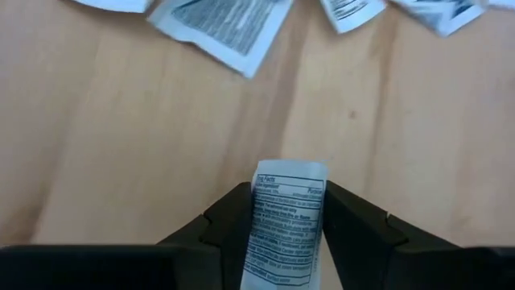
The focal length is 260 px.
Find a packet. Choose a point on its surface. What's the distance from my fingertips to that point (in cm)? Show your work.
Where the fingertips would meet: at (285, 189), depth ≈ 10.9 cm
Packet: at (283, 221), depth ≈ 9.1 cm
Forward = object depth - fingertip depth = 9.1 - 10.9 = -1.8 cm
Right of the fingertips ≈ -0.2 cm
Down from the fingertips ≈ 0.8 cm
Total distance = sqrt(forward^2 + right^2 + down^2) = sqrt((-1.8)^2 + (-0.2)^2 + 0.8^2) = 2.0 cm
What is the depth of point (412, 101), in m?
0.135
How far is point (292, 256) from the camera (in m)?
0.088
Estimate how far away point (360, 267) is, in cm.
7.1
